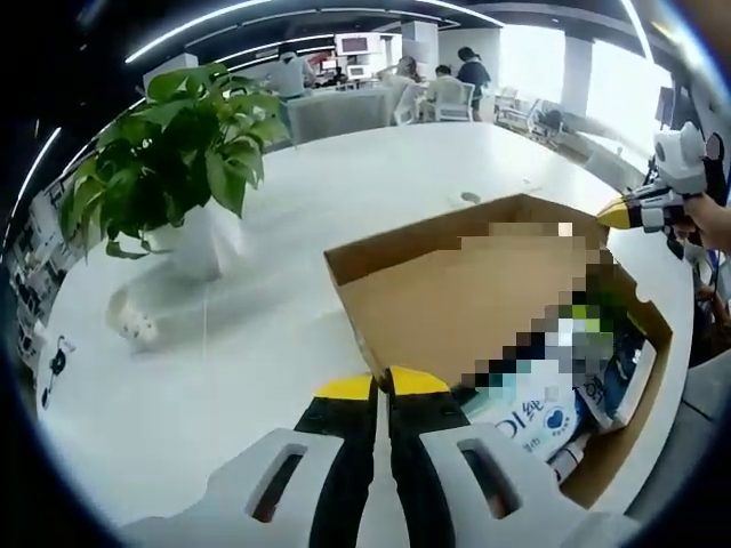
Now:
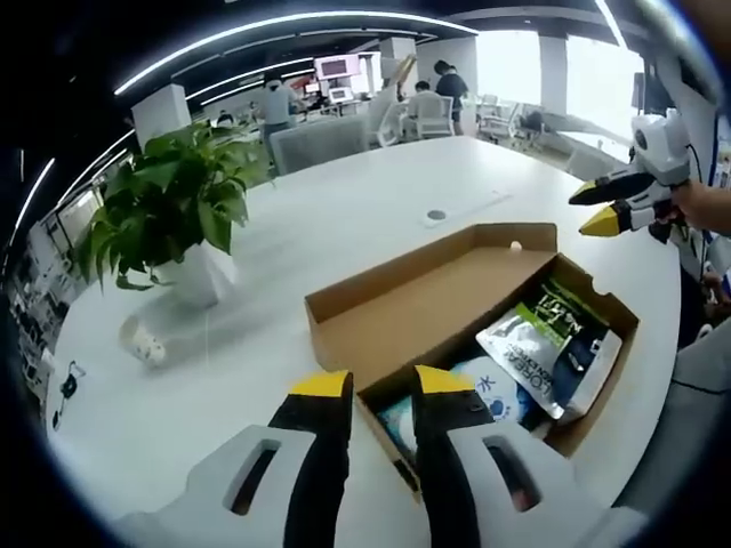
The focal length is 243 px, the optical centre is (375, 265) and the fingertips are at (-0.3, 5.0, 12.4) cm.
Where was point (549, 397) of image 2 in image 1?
[601, 407]
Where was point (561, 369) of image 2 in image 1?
[611, 377]
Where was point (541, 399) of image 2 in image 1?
[595, 409]
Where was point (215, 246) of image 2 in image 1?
[223, 205]
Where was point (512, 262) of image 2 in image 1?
[554, 247]
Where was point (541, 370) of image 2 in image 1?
[596, 378]
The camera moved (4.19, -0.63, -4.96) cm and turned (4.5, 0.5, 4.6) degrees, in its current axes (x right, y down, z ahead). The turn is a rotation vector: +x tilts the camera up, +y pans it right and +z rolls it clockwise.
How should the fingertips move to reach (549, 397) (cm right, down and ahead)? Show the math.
Match in image 1: (601, 407)
Lens distortion: too large to triangulate
Depth ≈ 14.8 cm
Right of the camera ≈ 15.2 cm
Down from the camera ≈ 11.6 cm
Offset = (right, down, depth) - fingertips = (15.2, 11.6, 14.8) - (-0.3, 5.0, 12.4) = (15.5, 6.6, 2.4) cm
Between the fingers? no
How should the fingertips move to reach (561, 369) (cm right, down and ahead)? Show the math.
Match in image 1: (611, 377)
Lens distortion: too large to triangulate
Depth ≈ 16.5 cm
Right of the camera ≈ 17.7 cm
Down from the camera ≈ 9.9 cm
Offset = (right, down, depth) - fingertips = (17.7, 9.9, 16.5) - (-0.3, 5.0, 12.4) = (18.0, 4.9, 4.1) cm
Between the fingers? no
